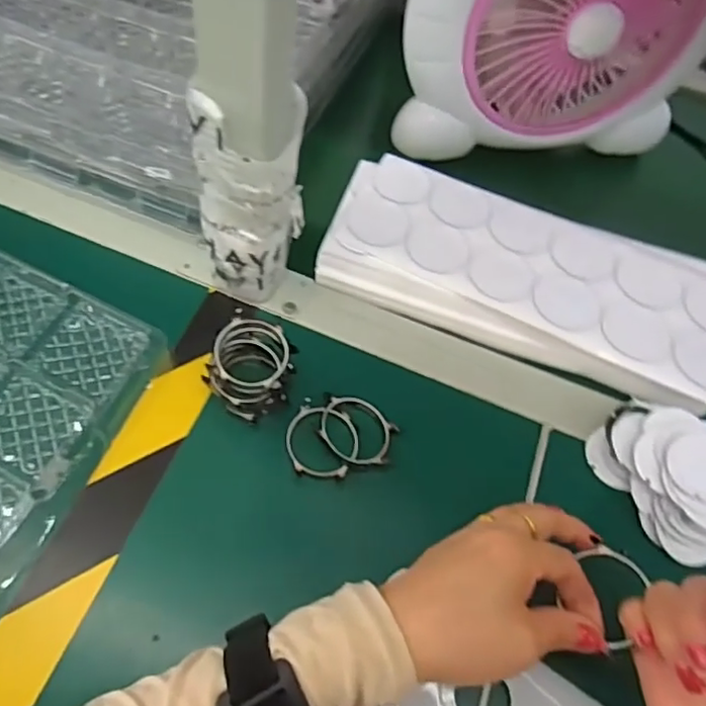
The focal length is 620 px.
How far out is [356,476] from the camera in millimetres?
383

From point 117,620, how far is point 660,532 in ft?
1.037

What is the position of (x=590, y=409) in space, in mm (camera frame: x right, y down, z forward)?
(155, 36, 430)

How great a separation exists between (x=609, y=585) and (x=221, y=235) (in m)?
0.288

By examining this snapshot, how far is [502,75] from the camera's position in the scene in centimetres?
49.2

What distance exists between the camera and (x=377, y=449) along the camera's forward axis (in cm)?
39.3

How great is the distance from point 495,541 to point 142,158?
0.323 metres

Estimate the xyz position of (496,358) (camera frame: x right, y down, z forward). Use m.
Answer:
(0.100, 0.003, 0.451)

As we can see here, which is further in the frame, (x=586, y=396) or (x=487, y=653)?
(x=586, y=396)

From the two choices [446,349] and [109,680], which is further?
[446,349]

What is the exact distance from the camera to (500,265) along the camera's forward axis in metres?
0.439

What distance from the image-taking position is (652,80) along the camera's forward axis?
0.527 meters

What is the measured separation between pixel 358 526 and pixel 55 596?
172mm

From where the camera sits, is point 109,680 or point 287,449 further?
point 287,449

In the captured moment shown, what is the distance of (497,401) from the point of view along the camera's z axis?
0.440m

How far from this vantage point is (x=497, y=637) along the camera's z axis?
0.940 feet

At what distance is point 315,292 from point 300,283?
1.3 centimetres

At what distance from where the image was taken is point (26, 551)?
328mm

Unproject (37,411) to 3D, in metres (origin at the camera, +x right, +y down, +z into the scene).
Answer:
(-0.201, 0.037, 0.376)

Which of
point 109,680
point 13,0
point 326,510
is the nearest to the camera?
point 109,680

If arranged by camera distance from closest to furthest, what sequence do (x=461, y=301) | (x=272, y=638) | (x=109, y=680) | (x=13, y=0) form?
(x=272, y=638), (x=109, y=680), (x=461, y=301), (x=13, y=0)

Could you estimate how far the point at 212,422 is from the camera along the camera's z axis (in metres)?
0.389
